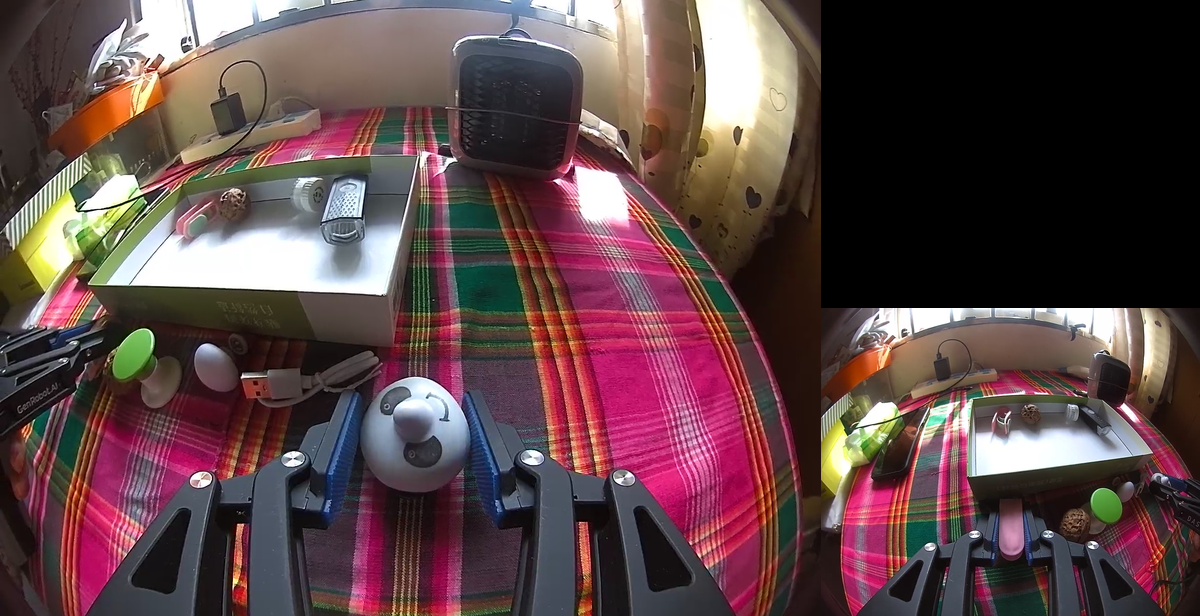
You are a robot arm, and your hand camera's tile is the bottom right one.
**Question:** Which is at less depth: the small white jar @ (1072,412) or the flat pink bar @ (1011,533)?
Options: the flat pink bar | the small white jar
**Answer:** the flat pink bar

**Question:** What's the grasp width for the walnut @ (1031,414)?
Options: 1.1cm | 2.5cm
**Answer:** 2.5cm

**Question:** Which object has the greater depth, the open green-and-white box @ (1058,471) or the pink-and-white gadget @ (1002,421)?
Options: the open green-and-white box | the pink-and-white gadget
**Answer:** the pink-and-white gadget

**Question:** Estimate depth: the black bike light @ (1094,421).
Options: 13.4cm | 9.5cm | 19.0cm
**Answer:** 19.0cm

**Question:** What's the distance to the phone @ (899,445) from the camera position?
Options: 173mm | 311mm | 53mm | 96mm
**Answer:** 173mm

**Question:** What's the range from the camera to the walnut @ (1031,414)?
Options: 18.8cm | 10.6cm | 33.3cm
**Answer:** 18.8cm

